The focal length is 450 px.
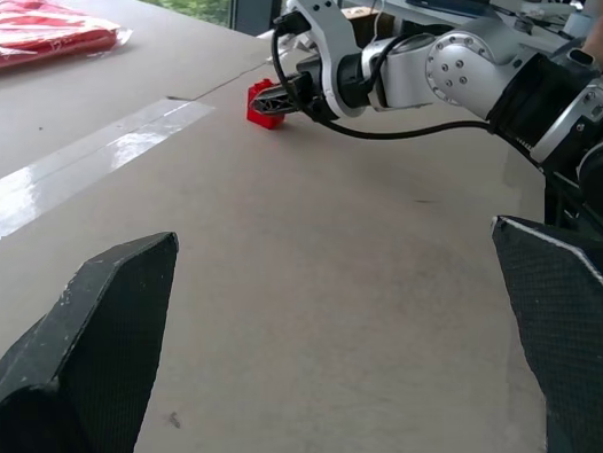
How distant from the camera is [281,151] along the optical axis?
0.442 metres

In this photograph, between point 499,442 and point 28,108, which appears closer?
point 499,442

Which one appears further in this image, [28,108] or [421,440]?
[28,108]

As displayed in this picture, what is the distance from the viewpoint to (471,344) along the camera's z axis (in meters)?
0.284

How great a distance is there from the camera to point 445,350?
278mm

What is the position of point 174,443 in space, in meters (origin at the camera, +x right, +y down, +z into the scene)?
(-0.059, 0.101, 0.211)

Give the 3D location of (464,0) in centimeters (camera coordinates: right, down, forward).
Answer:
(45.6, -63.2, 125.1)

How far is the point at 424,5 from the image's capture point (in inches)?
48.95

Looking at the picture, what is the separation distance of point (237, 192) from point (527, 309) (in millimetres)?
309

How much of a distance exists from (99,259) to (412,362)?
0.227m

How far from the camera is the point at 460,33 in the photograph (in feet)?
1.004

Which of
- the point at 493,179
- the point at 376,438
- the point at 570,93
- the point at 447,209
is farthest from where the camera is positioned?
the point at 493,179

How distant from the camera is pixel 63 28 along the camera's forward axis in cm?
54.1

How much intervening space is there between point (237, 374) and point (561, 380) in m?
0.193

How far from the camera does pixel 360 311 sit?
0.293m

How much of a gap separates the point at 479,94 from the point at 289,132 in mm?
213

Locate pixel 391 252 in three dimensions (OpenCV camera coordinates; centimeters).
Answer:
(6.8, 2.0, 34.5)

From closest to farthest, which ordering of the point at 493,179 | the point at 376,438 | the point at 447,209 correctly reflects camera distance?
the point at 376,438 → the point at 447,209 → the point at 493,179

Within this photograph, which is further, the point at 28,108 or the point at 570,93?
the point at 28,108

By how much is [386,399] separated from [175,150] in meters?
0.286

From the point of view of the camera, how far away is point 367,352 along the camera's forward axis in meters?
0.268

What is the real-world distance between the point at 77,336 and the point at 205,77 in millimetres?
544

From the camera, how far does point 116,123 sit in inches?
17.28
